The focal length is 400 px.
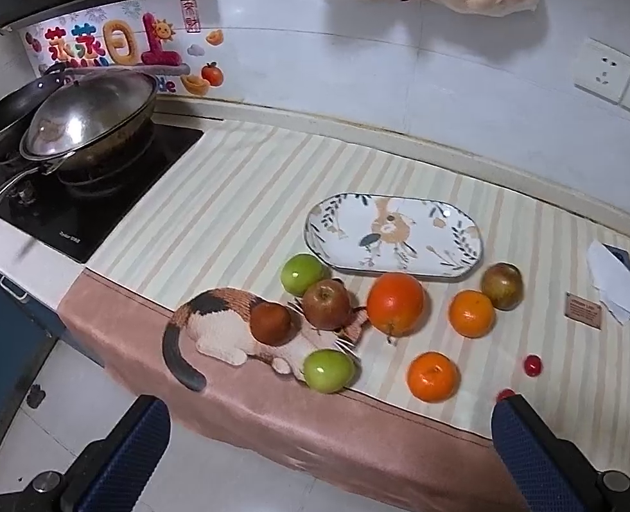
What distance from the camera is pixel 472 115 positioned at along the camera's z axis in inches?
24.73

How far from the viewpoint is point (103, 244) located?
0.643 m

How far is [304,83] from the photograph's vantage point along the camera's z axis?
72.8cm

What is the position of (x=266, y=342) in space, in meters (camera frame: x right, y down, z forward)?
(-0.062, 0.110, 0.491)

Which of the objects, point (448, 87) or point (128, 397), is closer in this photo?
point (448, 87)

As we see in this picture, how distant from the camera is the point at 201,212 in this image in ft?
2.217

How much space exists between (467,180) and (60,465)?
154.5 centimetres

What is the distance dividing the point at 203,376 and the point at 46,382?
125.9 centimetres

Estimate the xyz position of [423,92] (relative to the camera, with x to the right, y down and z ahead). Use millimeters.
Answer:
(189, -292, 639)

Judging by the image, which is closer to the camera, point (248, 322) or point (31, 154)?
point (248, 322)

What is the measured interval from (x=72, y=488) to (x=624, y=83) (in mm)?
728

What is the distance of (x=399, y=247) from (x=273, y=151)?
13.27 inches

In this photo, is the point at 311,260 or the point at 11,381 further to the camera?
the point at 11,381

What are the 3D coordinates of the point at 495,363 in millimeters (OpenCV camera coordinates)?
(243, 143, 477)

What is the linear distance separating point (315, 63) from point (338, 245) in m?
0.357

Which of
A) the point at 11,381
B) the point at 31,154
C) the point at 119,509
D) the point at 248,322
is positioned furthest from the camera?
the point at 11,381

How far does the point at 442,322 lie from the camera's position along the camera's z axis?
0.522 m

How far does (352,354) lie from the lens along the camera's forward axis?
19.64 inches

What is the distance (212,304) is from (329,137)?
43.2cm

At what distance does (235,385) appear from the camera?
0.478 m

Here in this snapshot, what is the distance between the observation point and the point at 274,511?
996 mm

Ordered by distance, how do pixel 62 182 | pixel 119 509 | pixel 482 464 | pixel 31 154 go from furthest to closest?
pixel 62 182
pixel 31 154
pixel 482 464
pixel 119 509

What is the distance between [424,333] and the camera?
20.18 inches
